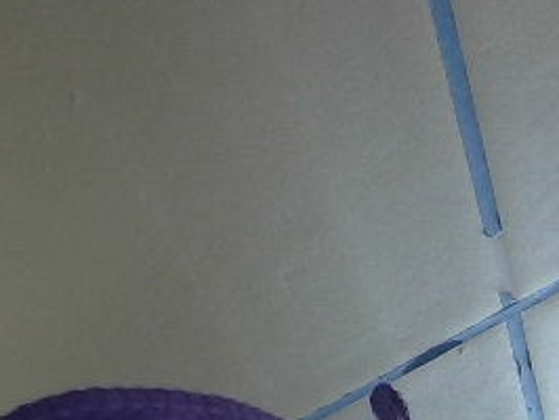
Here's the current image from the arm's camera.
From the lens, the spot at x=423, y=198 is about 53.5 centimetres away.
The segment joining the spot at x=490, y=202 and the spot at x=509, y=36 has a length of 10.6 centimetres.
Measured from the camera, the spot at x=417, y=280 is 57.5 centimetres away.
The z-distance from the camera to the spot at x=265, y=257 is 51.3 centimetres.
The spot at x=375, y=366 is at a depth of 60.9 centimetres.
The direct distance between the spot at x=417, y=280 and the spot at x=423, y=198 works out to 6.1 centimetres.
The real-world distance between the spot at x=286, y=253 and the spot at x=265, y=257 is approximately 1.2 centimetres.
